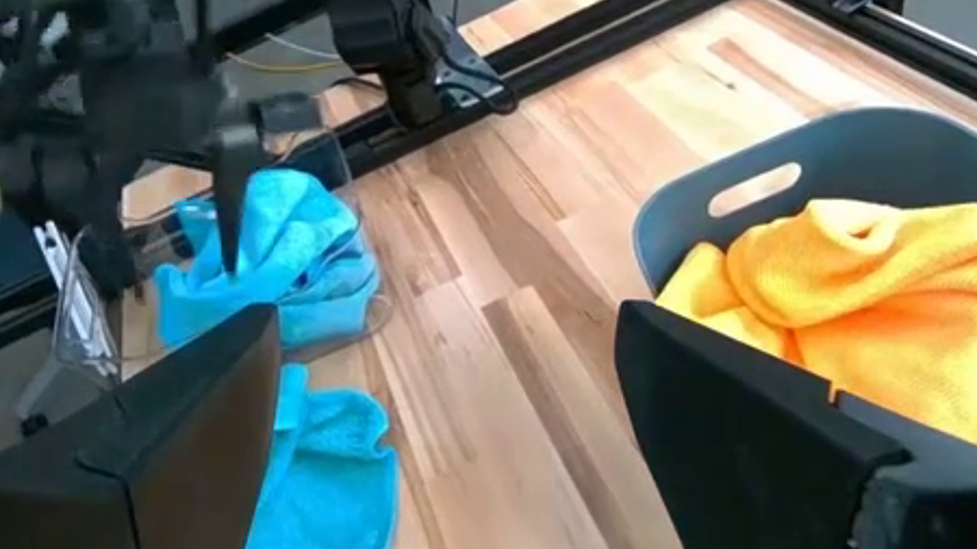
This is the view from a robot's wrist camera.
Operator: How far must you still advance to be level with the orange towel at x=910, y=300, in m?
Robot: around 0.197 m
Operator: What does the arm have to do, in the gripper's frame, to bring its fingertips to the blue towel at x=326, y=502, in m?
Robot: left: 0.055 m, down: 0.297 m, forward: 0.282 m
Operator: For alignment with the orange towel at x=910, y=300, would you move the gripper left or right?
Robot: right
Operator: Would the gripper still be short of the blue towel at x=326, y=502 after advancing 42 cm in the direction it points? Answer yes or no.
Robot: no
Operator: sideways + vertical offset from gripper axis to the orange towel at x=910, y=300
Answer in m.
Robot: right: 0.233 m, down: 0.099 m
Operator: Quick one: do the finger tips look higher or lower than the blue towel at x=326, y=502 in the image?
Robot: higher
